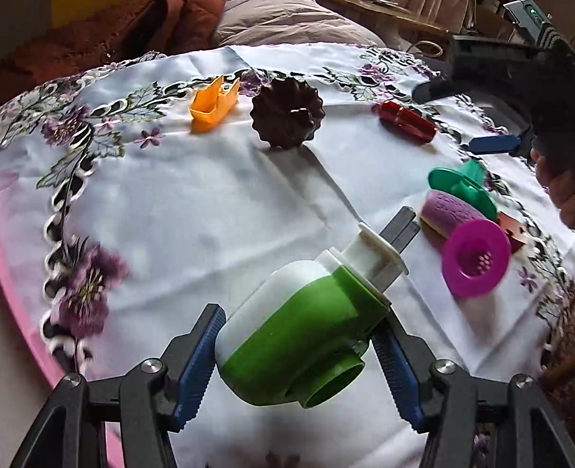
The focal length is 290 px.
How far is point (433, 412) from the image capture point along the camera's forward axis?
0.06 meters

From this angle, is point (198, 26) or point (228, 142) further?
point (198, 26)

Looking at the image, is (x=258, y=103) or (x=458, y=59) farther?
(x=258, y=103)

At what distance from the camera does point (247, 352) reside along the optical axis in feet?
0.29

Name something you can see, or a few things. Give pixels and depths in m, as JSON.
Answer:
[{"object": "red capsule", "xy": [406, 121], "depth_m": 0.300}, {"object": "purple roller", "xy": [451, 217], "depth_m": 0.204}, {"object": "brown quilt", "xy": [124, 27], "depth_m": 0.430}, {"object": "green spool", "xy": [465, 188], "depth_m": 0.222}, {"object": "brown fluted mould", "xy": [287, 117], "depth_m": 0.205}, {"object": "embroidered tablecloth", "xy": [190, 203], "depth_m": 0.198}]

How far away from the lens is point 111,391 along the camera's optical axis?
64 millimetres

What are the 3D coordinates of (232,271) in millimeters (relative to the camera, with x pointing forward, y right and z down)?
(174, -33, 23)

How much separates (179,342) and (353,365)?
0.06 meters

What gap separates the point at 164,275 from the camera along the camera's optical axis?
16.4 cm

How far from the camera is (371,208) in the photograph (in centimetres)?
22.6

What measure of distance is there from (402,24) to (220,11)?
0.69m

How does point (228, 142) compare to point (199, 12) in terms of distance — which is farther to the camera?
point (199, 12)

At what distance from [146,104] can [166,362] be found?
28.0cm

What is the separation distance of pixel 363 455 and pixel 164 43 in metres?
0.68

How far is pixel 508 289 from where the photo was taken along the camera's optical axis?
197 mm

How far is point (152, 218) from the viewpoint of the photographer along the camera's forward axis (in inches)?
7.28

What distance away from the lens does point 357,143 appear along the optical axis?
0.28 m

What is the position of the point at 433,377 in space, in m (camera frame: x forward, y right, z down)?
(0.067, 0.040, 0.040)
